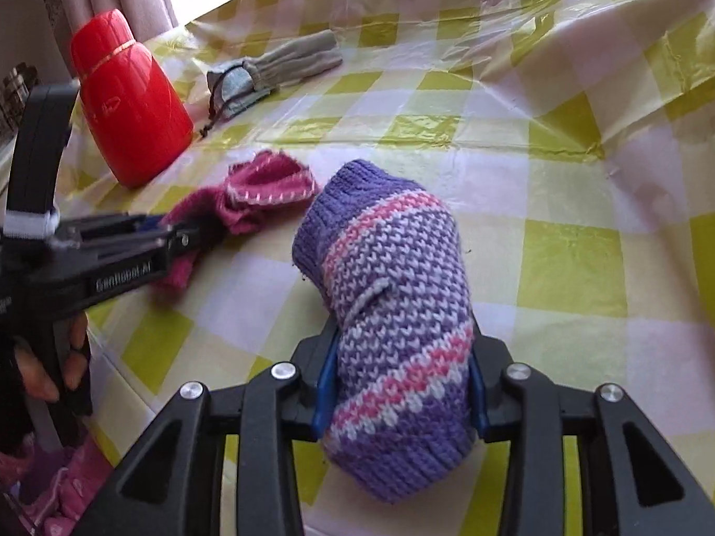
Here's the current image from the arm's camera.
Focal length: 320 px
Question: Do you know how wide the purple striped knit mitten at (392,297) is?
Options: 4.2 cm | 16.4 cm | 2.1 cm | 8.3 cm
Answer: 4.2 cm

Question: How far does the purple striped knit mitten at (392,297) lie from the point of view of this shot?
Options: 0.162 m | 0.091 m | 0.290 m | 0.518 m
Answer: 0.091 m

